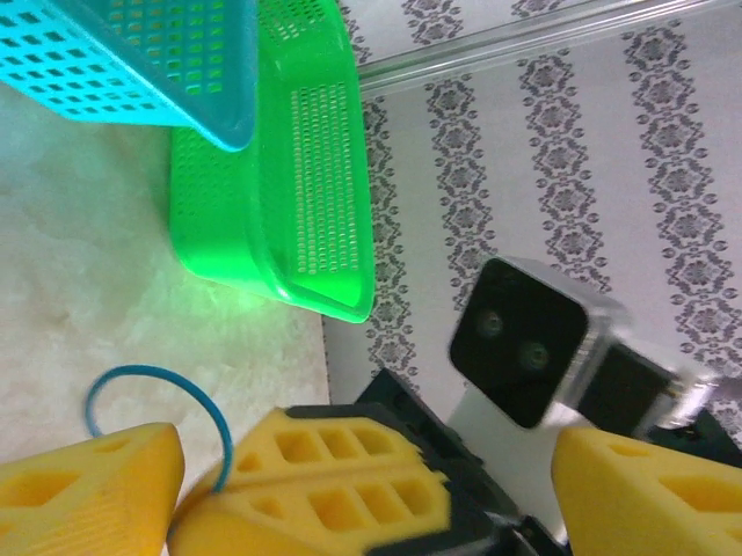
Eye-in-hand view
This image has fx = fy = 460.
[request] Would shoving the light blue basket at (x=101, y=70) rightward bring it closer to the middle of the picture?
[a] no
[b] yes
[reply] [b] yes
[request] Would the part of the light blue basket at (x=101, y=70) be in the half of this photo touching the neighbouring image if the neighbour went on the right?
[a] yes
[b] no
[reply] [b] no
